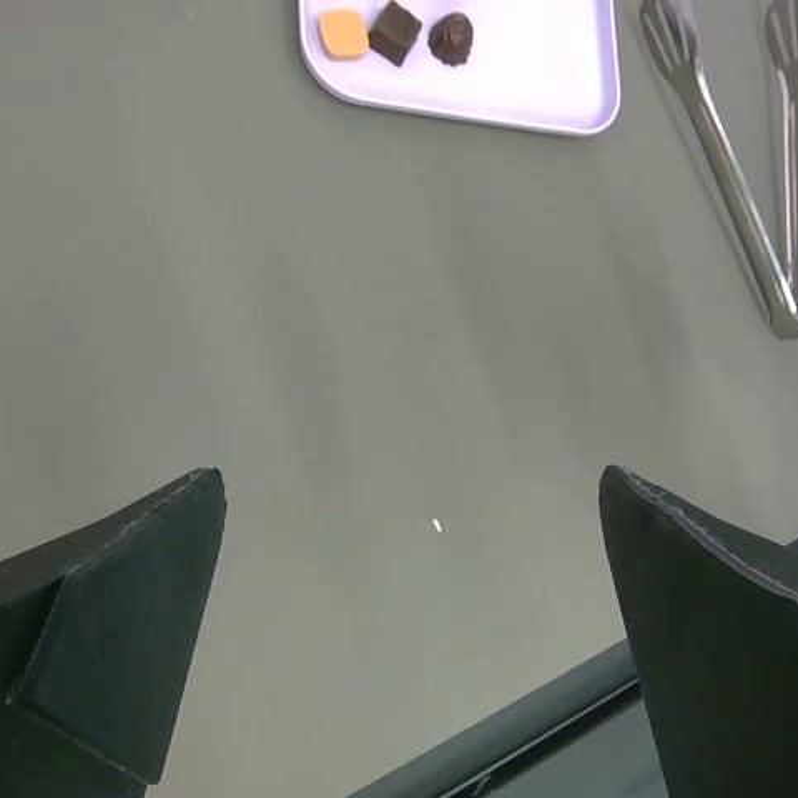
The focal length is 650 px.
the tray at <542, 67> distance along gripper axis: 36.9 centimetres
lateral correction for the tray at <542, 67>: Right
